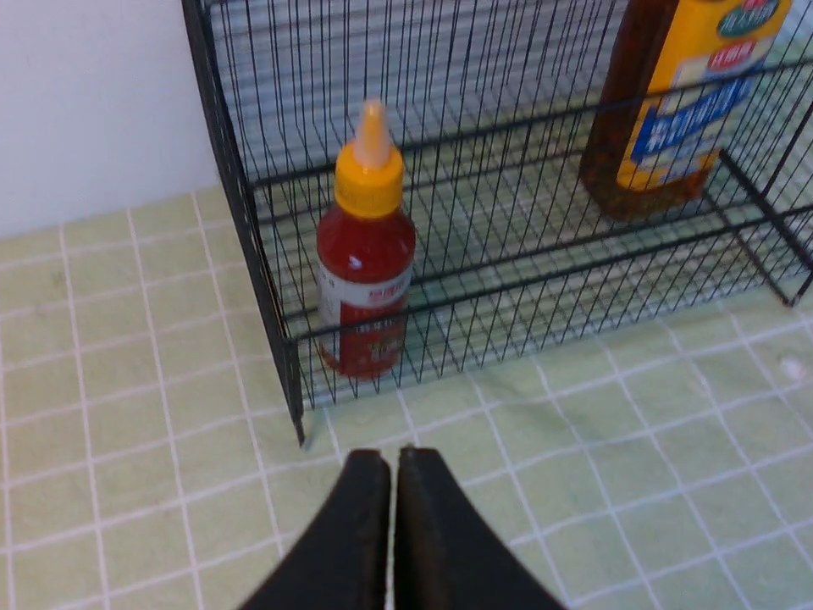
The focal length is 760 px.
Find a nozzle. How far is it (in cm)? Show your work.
Pixel: (373, 145)
Edge pixels: (371, 170), (375, 100)
Span in the image = sqrt((375 - 371)**2 + (170 - 100)**2) = 70 px
Physical span ~ 3.1 cm
Depth = focal length * physical span / span in the image = 760 * 3.1 / 70 = 33.7 cm
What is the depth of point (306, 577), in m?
0.08
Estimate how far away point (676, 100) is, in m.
0.45
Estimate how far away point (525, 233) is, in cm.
57.8
